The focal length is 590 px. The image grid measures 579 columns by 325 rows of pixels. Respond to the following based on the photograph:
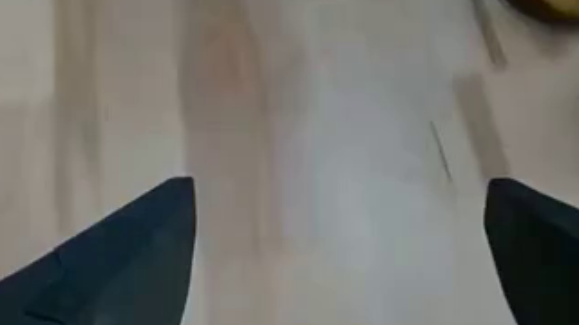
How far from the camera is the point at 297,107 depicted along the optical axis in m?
0.195

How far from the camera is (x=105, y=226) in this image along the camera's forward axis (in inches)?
3.29

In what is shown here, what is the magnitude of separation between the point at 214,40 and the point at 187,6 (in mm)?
18

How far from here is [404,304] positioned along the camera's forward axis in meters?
0.175

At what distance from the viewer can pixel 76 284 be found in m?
0.067

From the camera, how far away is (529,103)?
19.1cm

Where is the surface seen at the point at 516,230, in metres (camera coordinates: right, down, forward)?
(0.036, 0.011, 0.095)

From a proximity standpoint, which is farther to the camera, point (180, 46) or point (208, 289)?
point (180, 46)

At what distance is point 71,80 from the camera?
204 millimetres

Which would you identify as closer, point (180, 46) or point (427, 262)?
point (427, 262)

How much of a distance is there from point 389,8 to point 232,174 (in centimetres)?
8.1

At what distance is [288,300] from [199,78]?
0.080m

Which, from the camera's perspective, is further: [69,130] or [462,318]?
[69,130]

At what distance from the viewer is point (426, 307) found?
17.4 centimetres

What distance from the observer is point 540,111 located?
0.622 ft

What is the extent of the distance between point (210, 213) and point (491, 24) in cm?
11.5

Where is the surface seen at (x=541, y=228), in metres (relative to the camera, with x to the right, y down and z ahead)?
(0.037, 0.010, 0.087)

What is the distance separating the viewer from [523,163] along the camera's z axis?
7.28 inches

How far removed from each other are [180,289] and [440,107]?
12.3cm

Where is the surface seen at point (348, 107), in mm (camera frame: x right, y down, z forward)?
(19, -19, 194)

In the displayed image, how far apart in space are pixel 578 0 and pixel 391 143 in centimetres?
7.3
